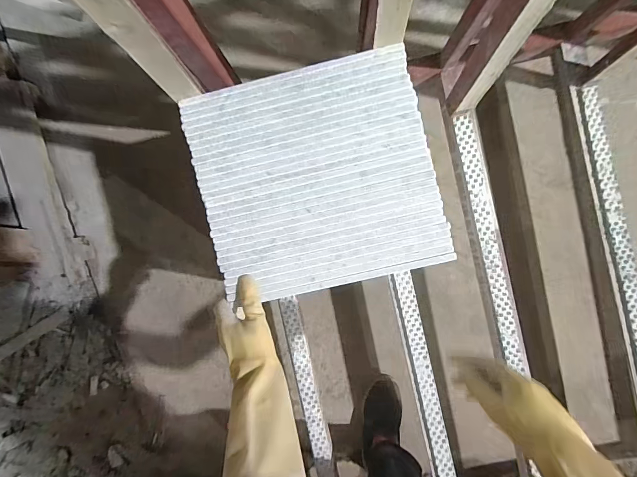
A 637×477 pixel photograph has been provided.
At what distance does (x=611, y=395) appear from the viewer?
88.4cm

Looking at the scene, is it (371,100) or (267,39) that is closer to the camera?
(371,100)

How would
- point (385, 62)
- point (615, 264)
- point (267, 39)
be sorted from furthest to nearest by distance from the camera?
point (267, 39)
point (615, 264)
point (385, 62)

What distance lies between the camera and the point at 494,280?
0.733 metres

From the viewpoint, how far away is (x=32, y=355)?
3.230 ft

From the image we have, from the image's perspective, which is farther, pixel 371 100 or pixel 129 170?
pixel 129 170

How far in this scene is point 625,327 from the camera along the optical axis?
0.731 metres

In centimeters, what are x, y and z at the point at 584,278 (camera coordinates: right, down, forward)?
(67.5, 10.2, 89.4)

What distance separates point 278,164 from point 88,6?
0.239m

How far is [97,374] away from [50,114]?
2.297 ft

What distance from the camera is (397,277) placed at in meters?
0.749

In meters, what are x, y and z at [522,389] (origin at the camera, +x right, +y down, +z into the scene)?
(0.218, 0.161, 0.377)

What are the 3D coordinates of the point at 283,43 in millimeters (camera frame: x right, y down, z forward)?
(-90, -495, 893)

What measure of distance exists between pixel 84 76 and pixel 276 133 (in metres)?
0.837

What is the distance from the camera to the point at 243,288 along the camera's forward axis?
1.489ft

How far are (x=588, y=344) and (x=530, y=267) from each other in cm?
24.0

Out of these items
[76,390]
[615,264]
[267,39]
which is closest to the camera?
[615,264]

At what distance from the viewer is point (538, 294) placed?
90.5 cm

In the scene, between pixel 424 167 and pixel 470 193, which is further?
pixel 470 193

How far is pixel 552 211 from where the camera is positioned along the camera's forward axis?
0.877 m

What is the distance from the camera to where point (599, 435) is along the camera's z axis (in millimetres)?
870

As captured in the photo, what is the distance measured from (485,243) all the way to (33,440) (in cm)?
131.8

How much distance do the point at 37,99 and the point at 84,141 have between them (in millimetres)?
134
